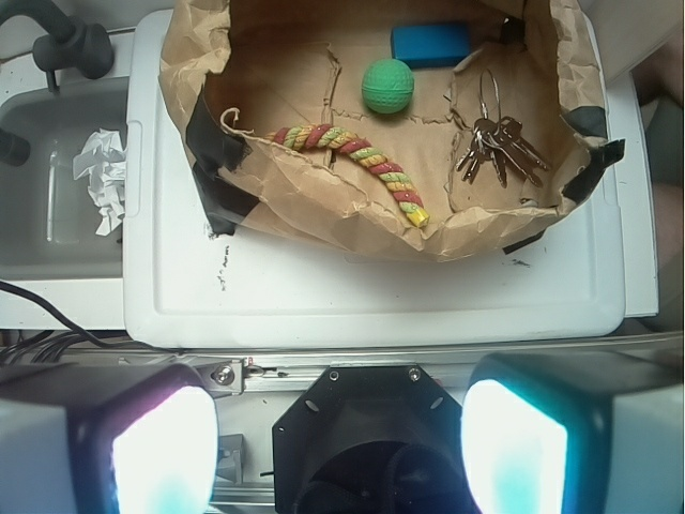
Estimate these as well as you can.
Give a pixel on the white plastic lid, and its distance along the optical axis in metres. (Use "null" if it's out of view.)
column 376, row 295, 0.285m
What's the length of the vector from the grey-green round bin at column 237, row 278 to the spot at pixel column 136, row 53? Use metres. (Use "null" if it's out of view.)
null
Point to a paper bag, then give the depth in metres. (Use "null" if it's out of view.)
column 321, row 230, 0.186m
Can you measure the spot at pixel column 154, row 36 to the spot at pixel column 367, row 88? Use metres.
roughly 0.204m
